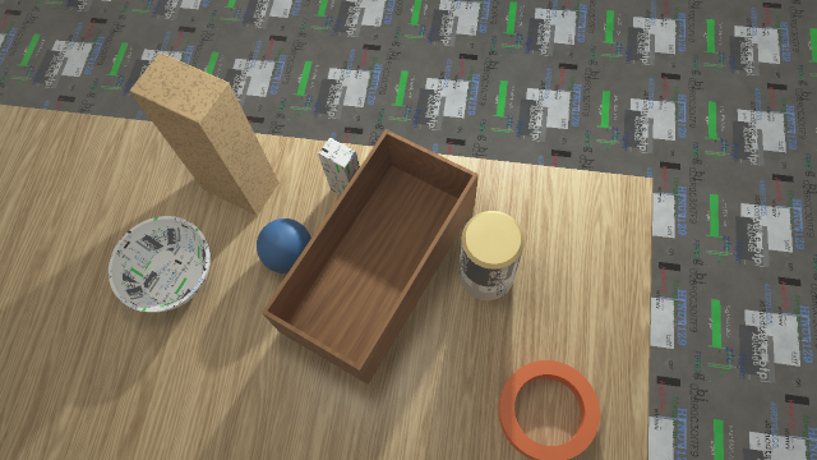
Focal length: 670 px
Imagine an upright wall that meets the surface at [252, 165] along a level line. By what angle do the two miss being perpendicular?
~90 deg

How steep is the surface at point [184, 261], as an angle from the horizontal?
~0 deg

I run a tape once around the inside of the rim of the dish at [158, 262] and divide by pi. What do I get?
~0.113 m

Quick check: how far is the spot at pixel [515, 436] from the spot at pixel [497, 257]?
~0.196 m

